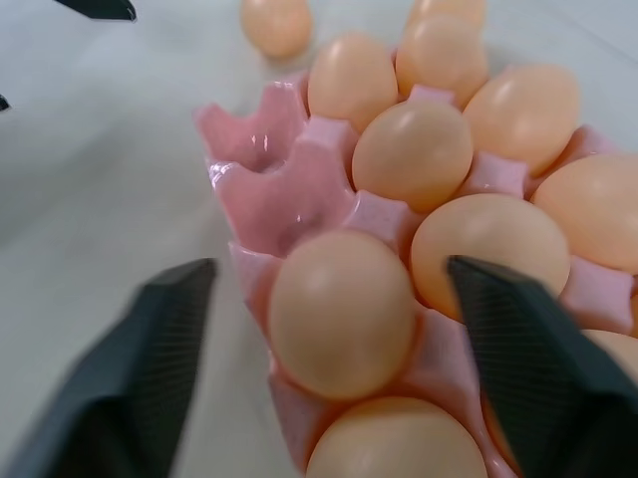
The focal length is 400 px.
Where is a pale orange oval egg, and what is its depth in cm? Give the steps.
Position in the image: (499, 229)
Edges: (412, 270), (561, 233)
Apparent size = √((561 − 412)² + (270 − 233)²) = 154 px
Real size ≈ 4.1 cm
Distance from the camera = focal length × real size / apparent size = 400 × 4.1 / 154 = 10.6 cm
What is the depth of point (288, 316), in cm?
10.2
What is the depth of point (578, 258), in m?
0.119
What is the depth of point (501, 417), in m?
0.079
